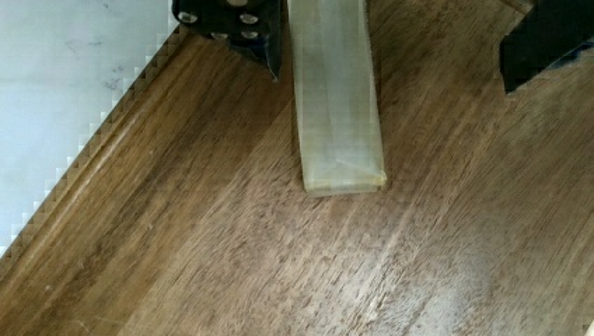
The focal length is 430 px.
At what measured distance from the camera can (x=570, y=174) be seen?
0.192 metres

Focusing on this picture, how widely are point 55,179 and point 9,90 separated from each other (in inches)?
2.18

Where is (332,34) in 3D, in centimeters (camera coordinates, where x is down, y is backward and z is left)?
(-5.6, -18.8, -1.3)

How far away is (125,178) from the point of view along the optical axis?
0.666 feet

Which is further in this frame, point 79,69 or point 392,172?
point 79,69

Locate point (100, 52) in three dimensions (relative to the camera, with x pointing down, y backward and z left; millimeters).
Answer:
(-57, -223, 105)

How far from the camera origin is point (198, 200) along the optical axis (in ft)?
0.654

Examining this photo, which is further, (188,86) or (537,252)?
(188,86)

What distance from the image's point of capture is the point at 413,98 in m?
0.201

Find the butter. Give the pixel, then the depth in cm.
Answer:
(336,90), 18.5 cm

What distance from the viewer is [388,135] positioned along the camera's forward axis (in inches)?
7.84

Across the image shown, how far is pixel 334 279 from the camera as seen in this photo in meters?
0.191

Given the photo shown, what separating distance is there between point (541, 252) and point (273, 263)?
0.117m

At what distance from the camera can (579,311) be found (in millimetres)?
183

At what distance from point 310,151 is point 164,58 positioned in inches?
3.52

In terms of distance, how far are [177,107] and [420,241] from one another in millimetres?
129

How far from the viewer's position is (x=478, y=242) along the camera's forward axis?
19.0 centimetres
